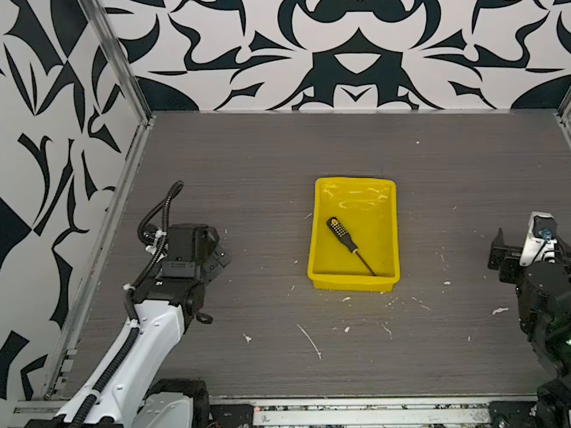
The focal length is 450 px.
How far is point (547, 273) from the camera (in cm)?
63.9
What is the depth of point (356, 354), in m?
0.83
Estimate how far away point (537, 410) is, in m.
0.69
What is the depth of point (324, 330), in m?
0.86
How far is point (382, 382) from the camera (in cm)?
80.5
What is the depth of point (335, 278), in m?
0.86
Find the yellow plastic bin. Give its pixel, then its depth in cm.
(354, 246), 95.9 cm
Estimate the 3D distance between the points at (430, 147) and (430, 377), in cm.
57.5
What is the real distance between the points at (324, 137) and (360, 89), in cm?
16.8
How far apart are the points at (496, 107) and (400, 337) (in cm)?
72.7
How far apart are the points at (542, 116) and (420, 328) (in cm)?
72.3
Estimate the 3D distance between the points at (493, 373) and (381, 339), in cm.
20.8
